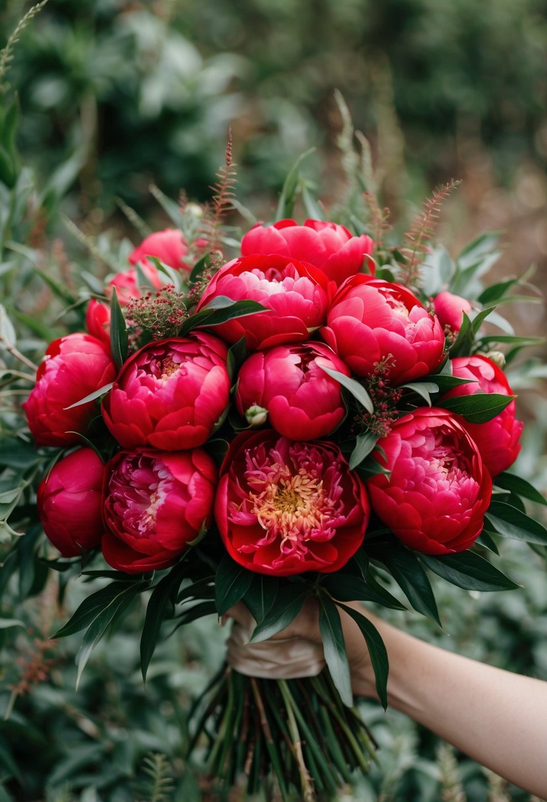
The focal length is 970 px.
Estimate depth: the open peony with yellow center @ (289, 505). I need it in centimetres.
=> 67.5 centimetres
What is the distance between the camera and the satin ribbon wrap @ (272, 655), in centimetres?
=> 78.2 centimetres
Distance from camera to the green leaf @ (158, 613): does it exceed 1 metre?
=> No
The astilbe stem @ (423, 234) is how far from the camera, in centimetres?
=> 73.5 centimetres
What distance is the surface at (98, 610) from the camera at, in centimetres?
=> 70.8 centimetres
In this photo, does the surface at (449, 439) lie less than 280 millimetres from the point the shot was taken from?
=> No
